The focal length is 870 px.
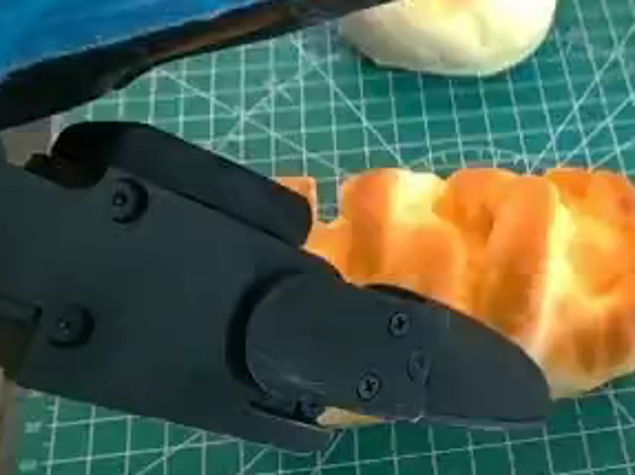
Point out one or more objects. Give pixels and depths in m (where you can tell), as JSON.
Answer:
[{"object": "round bun", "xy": [456, 20], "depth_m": 0.254}, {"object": "braided bread", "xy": [498, 270]}]

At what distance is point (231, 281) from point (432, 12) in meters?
0.18

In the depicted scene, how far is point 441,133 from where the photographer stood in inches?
10.62

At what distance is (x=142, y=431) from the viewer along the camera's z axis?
0.24m

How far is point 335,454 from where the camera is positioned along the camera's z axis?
226 millimetres

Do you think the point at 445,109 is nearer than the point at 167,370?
No

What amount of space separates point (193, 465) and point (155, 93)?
12.4cm

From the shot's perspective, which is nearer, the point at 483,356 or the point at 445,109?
the point at 483,356

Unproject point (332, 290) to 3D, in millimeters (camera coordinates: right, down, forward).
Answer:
(2, 6, 101)

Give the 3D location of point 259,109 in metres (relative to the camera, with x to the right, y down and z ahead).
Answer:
(-0.018, -0.041, 0.284)

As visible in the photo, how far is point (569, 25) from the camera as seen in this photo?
0.939 feet

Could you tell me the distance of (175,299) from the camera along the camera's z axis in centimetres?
9.2

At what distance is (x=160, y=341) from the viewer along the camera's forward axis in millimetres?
91

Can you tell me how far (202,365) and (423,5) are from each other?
18.3 centimetres

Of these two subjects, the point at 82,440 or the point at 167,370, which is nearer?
the point at 167,370

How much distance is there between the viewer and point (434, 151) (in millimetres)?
267

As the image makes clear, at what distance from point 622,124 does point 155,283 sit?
20.9cm

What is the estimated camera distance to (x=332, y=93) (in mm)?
283
